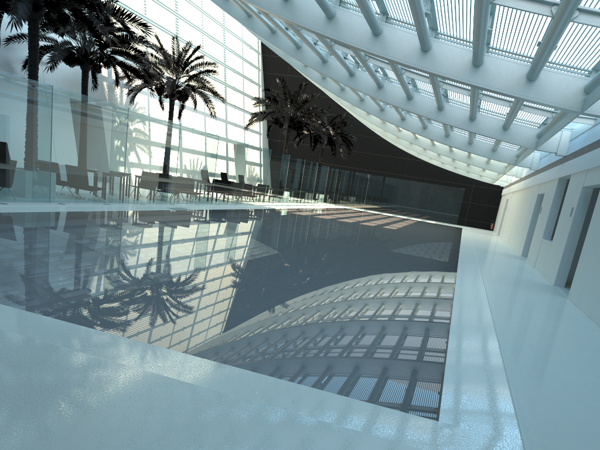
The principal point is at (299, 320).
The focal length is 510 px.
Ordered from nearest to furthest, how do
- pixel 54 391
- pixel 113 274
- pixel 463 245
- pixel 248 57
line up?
pixel 54 391 < pixel 113 274 < pixel 463 245 < pixel 248 57

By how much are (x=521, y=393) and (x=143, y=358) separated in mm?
3140

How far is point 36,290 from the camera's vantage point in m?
5.24

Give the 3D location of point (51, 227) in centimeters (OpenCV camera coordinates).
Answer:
(-446, -166, 918)

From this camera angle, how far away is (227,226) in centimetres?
1376

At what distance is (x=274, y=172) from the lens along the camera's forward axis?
85.3ft

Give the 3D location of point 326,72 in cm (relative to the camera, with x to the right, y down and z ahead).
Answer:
(82, -758, 1563)

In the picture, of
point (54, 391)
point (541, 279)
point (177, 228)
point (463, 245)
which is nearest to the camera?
point (54, 391)

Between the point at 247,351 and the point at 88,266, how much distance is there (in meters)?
3.31

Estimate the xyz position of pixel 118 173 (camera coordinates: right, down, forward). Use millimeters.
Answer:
(-5177, -4164, 14538)

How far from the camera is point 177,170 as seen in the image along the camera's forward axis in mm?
17434

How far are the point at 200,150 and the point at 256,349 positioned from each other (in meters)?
15.7

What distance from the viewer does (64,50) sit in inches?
662

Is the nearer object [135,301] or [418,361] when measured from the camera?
[418,361]

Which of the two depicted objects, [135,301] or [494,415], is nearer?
[494,415]

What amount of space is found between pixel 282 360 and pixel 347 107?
84.9 ft

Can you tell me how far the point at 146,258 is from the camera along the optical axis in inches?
307

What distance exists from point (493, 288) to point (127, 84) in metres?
19.2

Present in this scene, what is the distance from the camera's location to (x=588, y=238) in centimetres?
975

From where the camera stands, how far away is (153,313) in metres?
5.12

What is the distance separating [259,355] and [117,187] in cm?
1208

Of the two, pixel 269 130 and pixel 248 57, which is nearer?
pixel 269 130

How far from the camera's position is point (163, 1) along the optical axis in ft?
89.6
